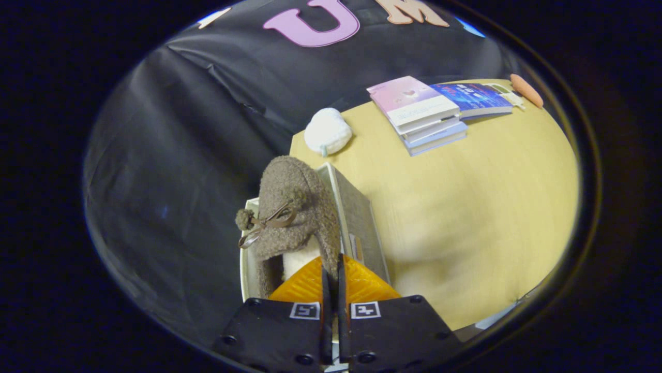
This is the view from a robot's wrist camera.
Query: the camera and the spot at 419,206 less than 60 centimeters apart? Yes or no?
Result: Yes
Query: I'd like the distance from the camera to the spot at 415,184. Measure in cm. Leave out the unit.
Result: 33.6
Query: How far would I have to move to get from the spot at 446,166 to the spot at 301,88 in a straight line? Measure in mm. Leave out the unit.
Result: 645
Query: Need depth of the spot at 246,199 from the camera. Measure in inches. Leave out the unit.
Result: 21.2
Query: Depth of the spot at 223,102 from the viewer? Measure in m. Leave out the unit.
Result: 0.477
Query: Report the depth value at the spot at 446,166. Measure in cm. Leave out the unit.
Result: 31.2
